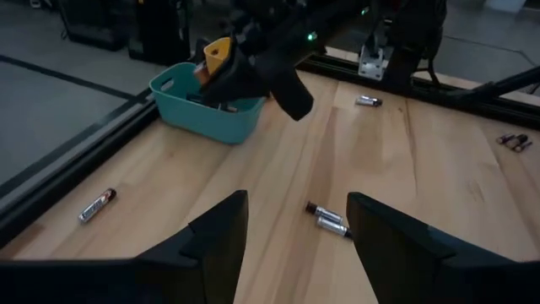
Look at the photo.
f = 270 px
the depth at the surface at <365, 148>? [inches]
16.6 inches
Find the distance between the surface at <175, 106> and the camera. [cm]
36.5 centimeters
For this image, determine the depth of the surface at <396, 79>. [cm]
55.4 centimeters
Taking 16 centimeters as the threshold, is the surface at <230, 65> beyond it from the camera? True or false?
True
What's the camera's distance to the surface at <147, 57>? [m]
2.313 meters
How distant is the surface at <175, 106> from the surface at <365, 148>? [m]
0.284 meters
